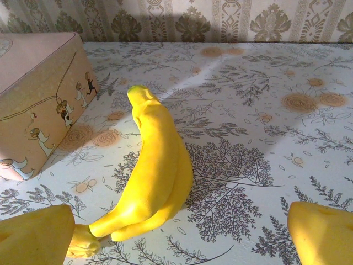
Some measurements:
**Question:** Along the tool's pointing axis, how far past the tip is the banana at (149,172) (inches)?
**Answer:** 2.0 inches.

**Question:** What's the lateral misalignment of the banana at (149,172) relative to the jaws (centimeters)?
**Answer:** Estimate: 2.0 centimeters to the left.

